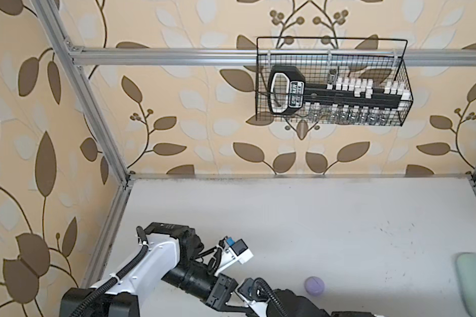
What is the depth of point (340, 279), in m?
0.985
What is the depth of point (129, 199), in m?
1.184
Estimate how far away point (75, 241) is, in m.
1.005
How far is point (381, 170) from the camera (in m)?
1.251
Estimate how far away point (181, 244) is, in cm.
65.9
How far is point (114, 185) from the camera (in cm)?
123.2
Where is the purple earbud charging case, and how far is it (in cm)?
(314, 285), 96.7 cm
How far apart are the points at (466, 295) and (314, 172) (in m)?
0.586
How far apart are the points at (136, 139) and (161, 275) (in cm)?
69.2
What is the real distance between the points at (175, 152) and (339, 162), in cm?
53.2
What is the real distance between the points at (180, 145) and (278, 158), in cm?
31.2
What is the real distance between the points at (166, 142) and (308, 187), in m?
0.472
